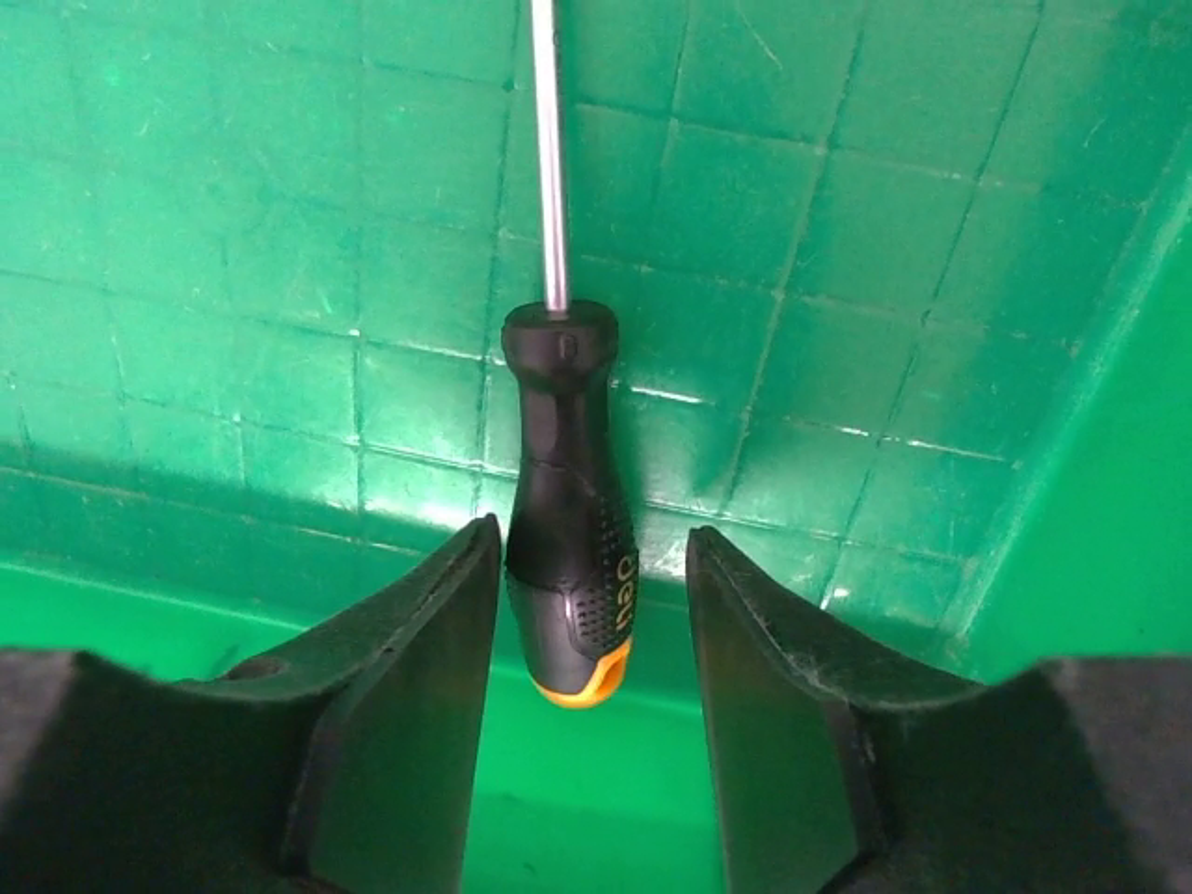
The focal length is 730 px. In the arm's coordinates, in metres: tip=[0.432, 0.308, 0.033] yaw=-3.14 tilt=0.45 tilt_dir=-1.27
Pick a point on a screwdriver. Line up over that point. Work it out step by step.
Screwdriver: at (568, 505)
Going straight down, the gripper lands at: (591, 538)
Offset right in the picture ~ -0.003 m
Offset up in the picture ~ 0.013 m
Picture right, in the arm's axes = (cos(yaw), sin(yaw)) = (cos(-3.14), sin(-3.14)) = (-1.000, -0.002)
Picture up, in the arm's axes = (-sin(yaw), cos(yaw)) = (0.002, -1.000)
Move = offset right * picture right + offset up * picture up = -0.003 * (-1.000, -0.002) + 0.013 * (0.002, -1.000) = (0.003, -0.013) m
New position = tip + move = (0.432, 0.308) + (0.003, -0.013) = (0.435, 0.295) m
Distance to move = sqrt(0.003**2 + (-0.013)**2) = 0.013 m
Lined up to begin with (within 0.02 m)? 0.013 < 0.02, so yes
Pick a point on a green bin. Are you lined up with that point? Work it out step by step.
Green bin: at (226, 224)
Going straight down, the gripper lands at: (591, 538)
Offset right in the picture ~ -0.075 m
Offset up in the picture ~ 0.059 m
Picture right, in the arm's axes = (cos(yaw), sin(yaw)) = (cos(-3.14), sin(-3.14)) = (-1.000, -0.002)
Picture up, in the arm's axes = (-sin(yaw), cos(yaw)) = (0.002, -1.000)
Move = offset right * picture right + offset up * picture up = -0.075 * (-1.000, -0.002) + 0.059 * (0.002, -1.000) = (0.075, -0.059) m
New position = tip + move = (0.432, 0.308) + (0.075, -0.059) = (0.507, 0.249) m
Distance to move = sqrt(0.075**2 + (-0.059)**2) = 0.095 m
Lined up (within 0.02 m)? 0.095 >= 0.02, so no
